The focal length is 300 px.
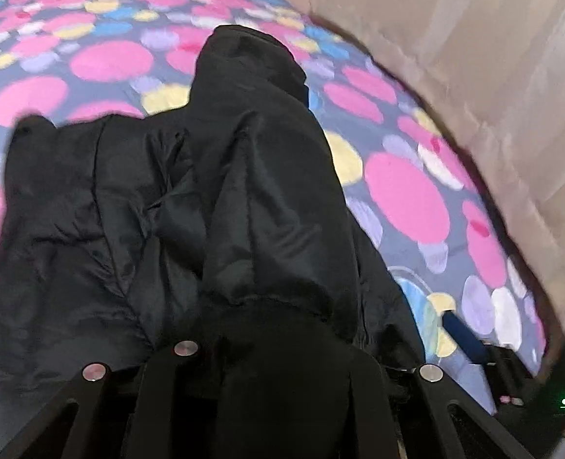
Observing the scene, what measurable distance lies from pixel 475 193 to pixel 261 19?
0.744 metres

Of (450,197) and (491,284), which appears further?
(450,197)

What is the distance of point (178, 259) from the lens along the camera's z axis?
184 millimetres

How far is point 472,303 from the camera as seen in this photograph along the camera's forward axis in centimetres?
35.7

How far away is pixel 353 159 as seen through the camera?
16.94 inches

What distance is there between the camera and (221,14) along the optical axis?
67.0 cm

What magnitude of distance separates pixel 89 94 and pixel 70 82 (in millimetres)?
58

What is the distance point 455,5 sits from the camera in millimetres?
464

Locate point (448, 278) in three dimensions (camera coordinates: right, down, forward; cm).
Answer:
(22.7, 6.9, 36.4)

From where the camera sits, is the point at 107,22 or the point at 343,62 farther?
the point at 343,62

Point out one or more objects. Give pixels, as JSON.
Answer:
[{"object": "large black jacket", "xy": [148, 215]}]

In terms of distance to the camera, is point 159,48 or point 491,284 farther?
point 159,48

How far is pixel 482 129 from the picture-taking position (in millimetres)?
491

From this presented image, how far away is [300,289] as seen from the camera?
109 millimetres

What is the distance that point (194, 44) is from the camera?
499mm

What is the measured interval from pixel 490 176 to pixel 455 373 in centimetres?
38.8

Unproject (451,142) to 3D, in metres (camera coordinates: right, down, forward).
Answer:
(0.396, -0.198, 0.600)

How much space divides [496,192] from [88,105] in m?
0.697
